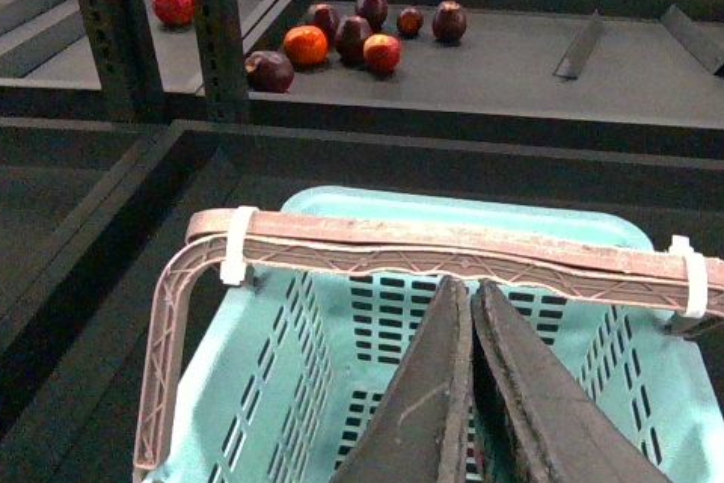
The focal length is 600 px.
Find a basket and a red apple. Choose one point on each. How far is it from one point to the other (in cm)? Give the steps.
Basket: at (299, 352), depth ≈ 45.4 cm
Red apple: at (383, 50), depth ≈ 117.0 cm
Difference across the image ≈ 36.8 cm
Depth difference = 117.0 - 45.4 = 71.6 cm
Total distance = √(difference across the image² + depth difference²) = √(36.8² + 71.6²) = 80.5 cm
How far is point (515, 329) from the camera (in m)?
0.083
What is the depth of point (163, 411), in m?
0.275
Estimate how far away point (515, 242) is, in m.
0.265
